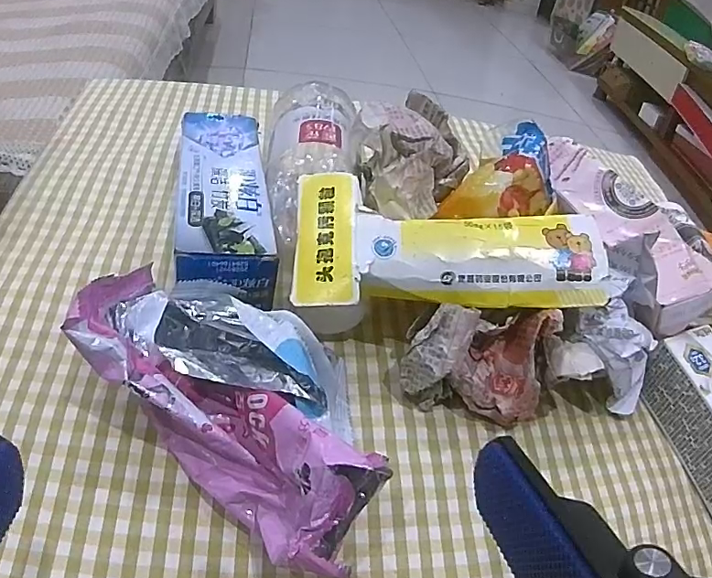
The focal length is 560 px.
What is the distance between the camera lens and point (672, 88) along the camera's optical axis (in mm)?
1560

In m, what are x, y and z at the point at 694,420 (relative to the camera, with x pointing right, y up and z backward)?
(0.181, -0.066, -0.252)

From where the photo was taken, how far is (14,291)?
0.249 m

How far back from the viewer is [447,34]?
7.083ft

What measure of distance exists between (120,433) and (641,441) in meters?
0.255

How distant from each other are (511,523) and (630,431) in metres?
0.212

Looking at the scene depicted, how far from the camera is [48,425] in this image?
203mm

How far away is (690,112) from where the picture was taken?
1480mm

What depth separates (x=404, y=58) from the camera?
1.805 m

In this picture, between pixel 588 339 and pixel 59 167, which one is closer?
pixel 588 339

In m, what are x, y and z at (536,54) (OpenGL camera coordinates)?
(0.821, 1.000, -2.225)

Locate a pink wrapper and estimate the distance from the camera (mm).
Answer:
[241, 432], 197 mm

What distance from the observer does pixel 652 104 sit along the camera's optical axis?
1716 mm

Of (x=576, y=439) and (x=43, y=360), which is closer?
(x=43, y=360)

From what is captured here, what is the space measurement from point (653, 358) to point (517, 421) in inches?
3.70

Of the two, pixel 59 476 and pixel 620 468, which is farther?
pixel 620 468

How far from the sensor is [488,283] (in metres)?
0.241

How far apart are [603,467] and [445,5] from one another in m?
2.763
